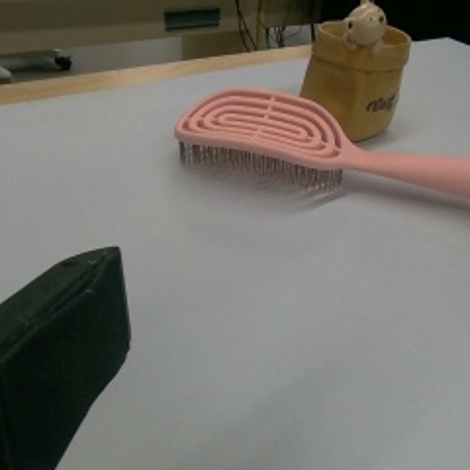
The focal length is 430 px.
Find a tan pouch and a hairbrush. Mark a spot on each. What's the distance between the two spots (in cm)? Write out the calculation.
Tan pouch: pixel (367, 79), depth ≈ 31.5 cm
Hairbrush: pixel (284, 134), depth ≈ 27.9 cm
Difference across the image ≈ 7.8 cm
Depth difference = 31.5 - 27.9 = 3.6 cm
Total distance = sqrt(difference across the image^2 + depth difference^2) = sqrt(7.8^2 + 3.6^2) = 8.6 cm
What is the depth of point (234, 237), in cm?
24.4
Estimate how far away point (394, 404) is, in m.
0.174
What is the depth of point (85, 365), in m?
0.069
